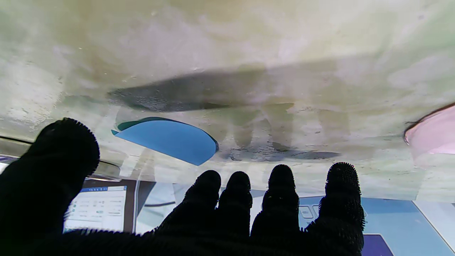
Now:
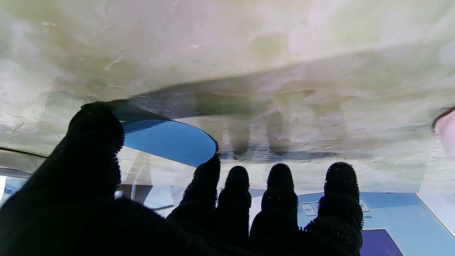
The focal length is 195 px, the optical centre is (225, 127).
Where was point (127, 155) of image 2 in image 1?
[133, 151]
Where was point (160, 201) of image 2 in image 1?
[163, 197]
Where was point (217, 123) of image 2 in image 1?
[214, 126]
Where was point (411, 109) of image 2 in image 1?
[379, 121]
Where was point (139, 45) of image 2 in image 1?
[150, 65]
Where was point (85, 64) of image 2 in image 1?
[106, 76]
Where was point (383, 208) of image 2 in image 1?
[379, 214]
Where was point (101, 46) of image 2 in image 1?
[120, 64]
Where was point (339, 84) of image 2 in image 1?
[313, 99]
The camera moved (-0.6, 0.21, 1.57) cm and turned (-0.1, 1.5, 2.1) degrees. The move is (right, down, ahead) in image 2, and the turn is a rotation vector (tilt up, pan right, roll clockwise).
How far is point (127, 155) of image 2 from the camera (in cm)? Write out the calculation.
In image 1: (133, 151)
Lens distortion: small
Without the rotation = (133, 151) rotated by (0.1, -1.5, -2.1) degrees = (128, 154)
Shift in x = 128 - 127 = 1 px, too small to triangulate
Depth by eye ~ 19.3 cm
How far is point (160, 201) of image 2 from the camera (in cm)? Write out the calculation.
In image 1: (163, 197)
Lens distortion: small
Without the rotation = (163, 197) rotated by (0.1, -1.5, -2.1) degrees = (160, 200)
Shift in y = 200 - 201 = -1 px, too small to triangulate
Depth by eye ~ 56.4 cm
